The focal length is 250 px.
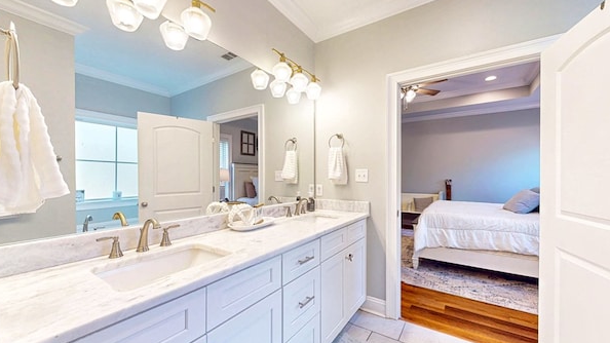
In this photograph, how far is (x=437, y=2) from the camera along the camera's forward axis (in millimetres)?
1932

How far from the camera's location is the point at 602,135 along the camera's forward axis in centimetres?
104

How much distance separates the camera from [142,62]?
50.1 inches

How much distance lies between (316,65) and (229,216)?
1.76 m

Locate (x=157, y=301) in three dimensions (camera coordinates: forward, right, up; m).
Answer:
(0.69, -0.43, -0.38)

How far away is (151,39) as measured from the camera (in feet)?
4.26

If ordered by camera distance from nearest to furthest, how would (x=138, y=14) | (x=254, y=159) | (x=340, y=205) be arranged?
(x=138, y=14) → (x=254, y=159) → (x=340, y=205)

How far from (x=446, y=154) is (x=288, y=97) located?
4.74 metres

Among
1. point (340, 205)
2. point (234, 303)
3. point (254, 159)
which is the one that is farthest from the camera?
point (340, 205)

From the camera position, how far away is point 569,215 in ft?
3.95

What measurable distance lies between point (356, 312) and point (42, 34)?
8.60 feet

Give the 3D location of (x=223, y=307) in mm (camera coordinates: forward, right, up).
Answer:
(888, -300, -499)

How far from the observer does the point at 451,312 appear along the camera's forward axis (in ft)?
7.12

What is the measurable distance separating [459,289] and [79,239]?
3181 mm

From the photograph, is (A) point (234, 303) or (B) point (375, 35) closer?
(A) point (234, 303)

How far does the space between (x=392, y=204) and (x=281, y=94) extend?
4.32ft

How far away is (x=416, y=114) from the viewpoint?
5558mm

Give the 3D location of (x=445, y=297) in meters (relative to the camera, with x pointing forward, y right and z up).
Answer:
(2.45, 1.37, -1.24)

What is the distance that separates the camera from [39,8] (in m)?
0.95

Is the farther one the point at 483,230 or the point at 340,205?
the point at 483,230

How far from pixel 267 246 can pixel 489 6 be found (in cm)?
216

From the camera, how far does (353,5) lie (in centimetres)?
210

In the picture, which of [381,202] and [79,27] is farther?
[381,202]
